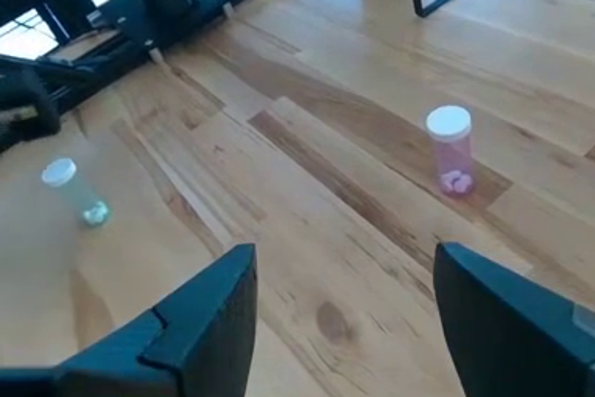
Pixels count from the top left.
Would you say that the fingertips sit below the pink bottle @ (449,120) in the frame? yes
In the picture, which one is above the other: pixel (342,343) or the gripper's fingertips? the gripper's fingertips
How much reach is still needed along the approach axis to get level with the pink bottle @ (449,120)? 20.8 centimeters
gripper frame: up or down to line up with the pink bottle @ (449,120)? down
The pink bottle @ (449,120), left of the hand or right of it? right
